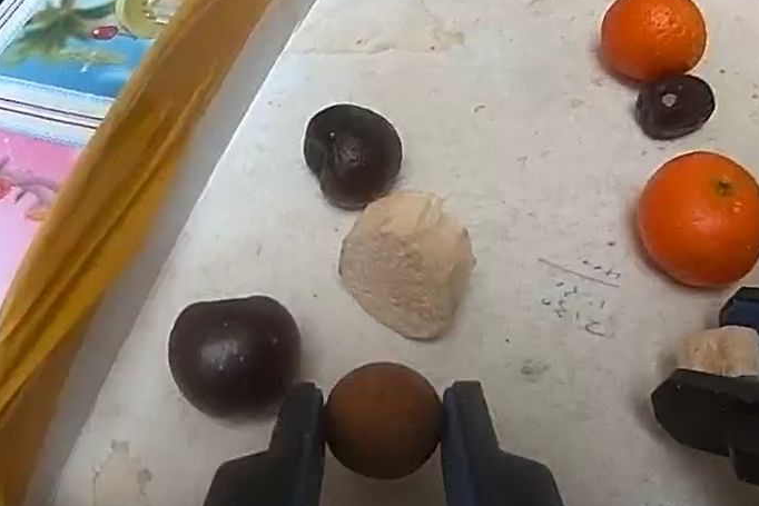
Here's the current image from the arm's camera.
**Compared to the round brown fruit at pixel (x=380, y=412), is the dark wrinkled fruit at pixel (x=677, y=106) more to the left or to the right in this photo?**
right

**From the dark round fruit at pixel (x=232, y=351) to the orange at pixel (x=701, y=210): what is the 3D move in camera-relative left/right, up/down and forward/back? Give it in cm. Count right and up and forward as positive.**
(10.5, 2.8, 2.1)

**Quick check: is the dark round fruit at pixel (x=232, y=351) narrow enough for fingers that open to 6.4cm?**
yes

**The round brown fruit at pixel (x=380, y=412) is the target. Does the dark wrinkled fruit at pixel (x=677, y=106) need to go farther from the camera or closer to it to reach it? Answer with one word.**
closer

